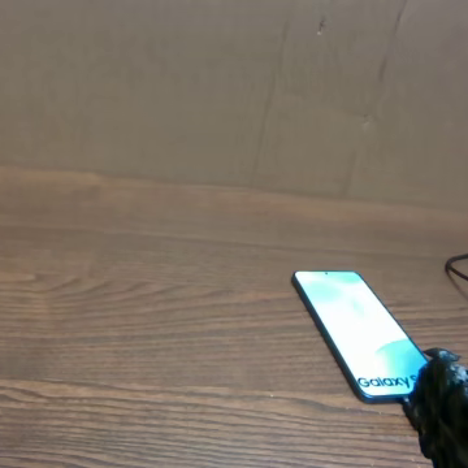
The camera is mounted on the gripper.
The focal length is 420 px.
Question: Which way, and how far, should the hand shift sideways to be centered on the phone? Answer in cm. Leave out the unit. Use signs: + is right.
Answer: 15.6

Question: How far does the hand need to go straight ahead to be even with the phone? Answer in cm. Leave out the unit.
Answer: 19.3

